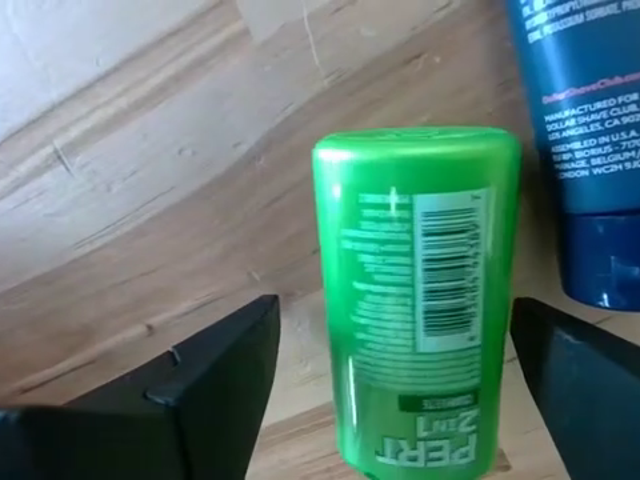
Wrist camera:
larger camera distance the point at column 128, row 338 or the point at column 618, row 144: The point at column 128, row 338.
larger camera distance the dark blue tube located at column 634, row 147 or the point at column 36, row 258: The point at column 36, row 258.
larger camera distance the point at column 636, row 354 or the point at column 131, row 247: The point at column 131, row 247.
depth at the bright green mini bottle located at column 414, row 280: 7 centimetres.
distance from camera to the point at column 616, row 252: 7 centimetres.
